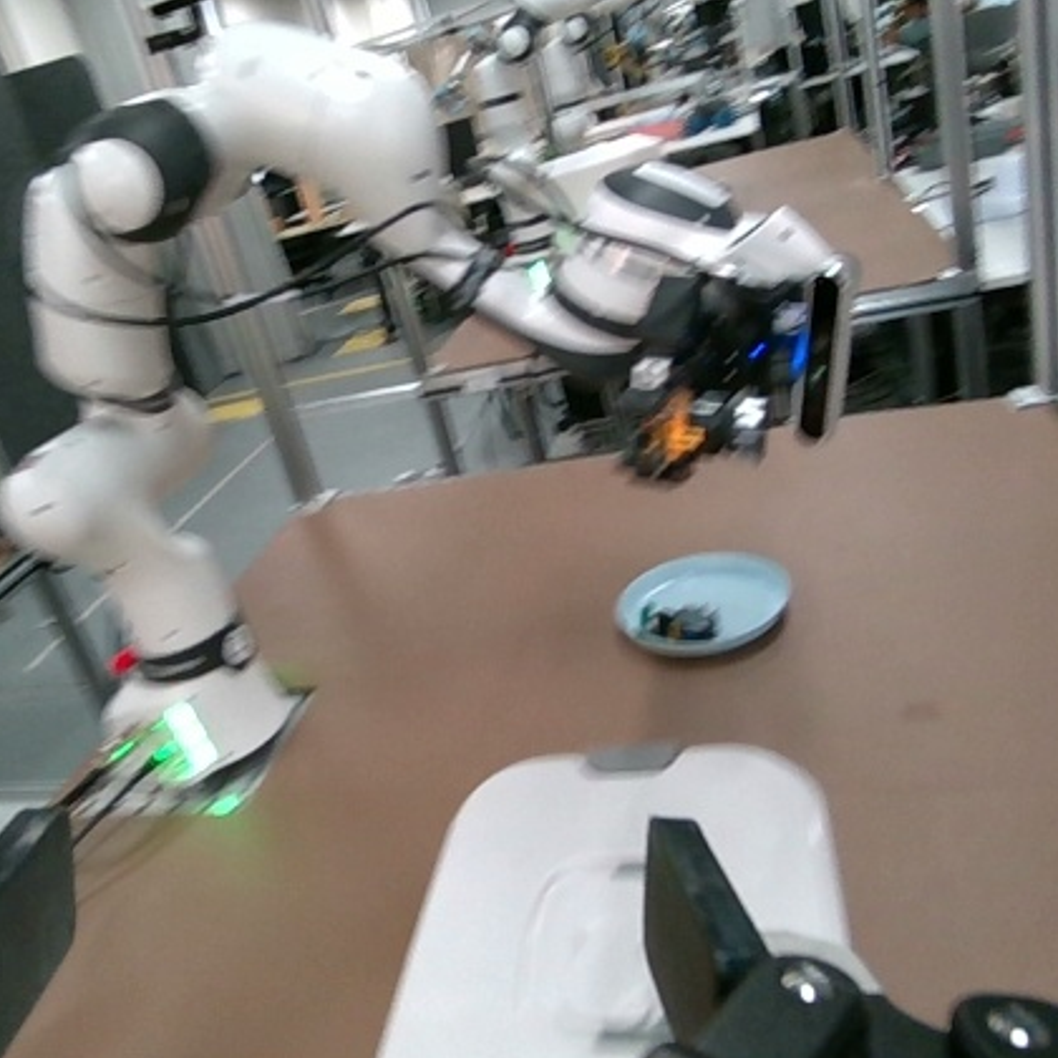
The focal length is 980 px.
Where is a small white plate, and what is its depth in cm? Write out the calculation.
Position in the image: (741, 585)
Opposite edges: (618, 604), (784, 604)
Span in the image = 784 - 618 = 166 px
Physical span ≈ 18.4 cm
Distance from the camera = focal length × physical span / span in the image = 980 × 18.4 / 166 = 108.6 cm
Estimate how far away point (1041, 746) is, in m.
0.770
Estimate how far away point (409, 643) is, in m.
1.206
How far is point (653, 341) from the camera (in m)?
0.698
